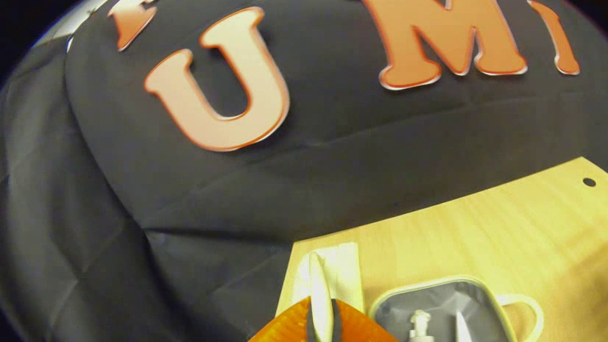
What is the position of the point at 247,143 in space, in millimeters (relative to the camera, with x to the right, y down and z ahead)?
(-129, -73, 528)

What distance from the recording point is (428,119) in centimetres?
48.5

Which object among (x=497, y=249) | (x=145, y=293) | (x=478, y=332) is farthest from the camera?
(x=145, y=293)

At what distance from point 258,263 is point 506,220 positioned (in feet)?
2.699

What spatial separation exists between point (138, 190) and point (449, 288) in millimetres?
879

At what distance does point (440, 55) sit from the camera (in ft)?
1.296

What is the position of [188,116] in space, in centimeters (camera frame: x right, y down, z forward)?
(-28.0, -15.9, 51.2)

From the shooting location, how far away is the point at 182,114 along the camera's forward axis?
1.675 ft

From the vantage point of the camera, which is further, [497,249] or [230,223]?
[230,223]

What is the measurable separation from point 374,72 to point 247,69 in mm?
259

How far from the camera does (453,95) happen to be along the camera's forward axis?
450mm

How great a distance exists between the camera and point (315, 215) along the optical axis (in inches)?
26.33

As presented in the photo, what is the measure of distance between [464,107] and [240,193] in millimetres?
633

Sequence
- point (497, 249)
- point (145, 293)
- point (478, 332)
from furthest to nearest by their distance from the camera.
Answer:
point (145, 293) → point (497, 249) → point (478, 332)

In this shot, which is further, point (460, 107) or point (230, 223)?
point (230, 223)

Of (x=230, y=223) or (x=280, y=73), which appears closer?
(x=280, y=73)

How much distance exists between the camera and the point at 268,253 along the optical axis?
773 mm

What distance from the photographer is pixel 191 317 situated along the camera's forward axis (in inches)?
26.00

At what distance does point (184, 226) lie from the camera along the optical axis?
670mm

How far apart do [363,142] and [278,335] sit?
492 millimetres

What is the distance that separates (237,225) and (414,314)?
1.837ft

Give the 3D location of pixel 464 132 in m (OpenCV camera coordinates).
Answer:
(0.403, -0.131, 0.496)

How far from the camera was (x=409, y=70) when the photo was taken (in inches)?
16.73
